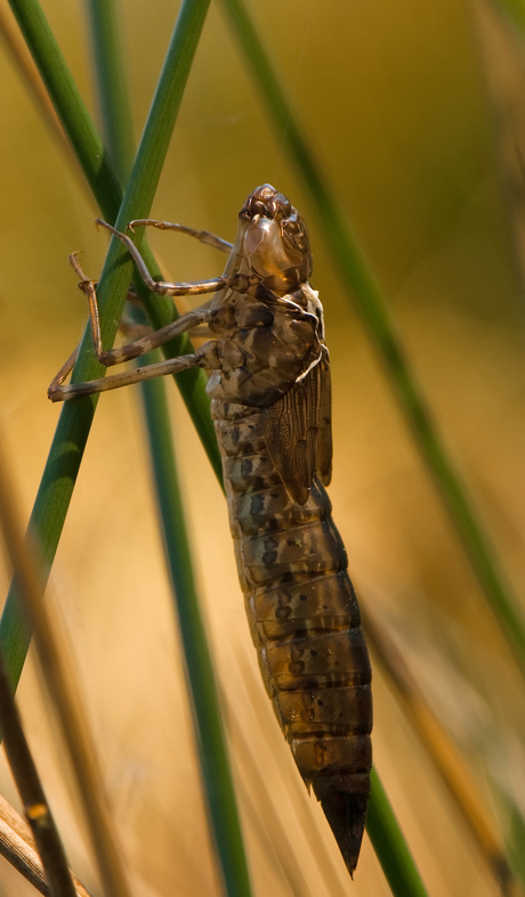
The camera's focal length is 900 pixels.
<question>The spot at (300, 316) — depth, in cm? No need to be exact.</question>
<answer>Depth: 6 cm.</answer>
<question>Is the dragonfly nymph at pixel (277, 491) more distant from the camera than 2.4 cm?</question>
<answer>Yep</answer>
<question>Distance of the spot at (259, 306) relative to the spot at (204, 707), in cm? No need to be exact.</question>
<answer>About 3 cm apart.</answer>
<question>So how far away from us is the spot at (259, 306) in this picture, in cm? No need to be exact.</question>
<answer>I'd estimate 6 cm.</answer>
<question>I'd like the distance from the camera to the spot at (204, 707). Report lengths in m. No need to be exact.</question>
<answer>The spot at (204, 707) sits about 0.05 m away.</answer>
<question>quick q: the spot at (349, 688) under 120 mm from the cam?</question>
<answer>Yep</answer>
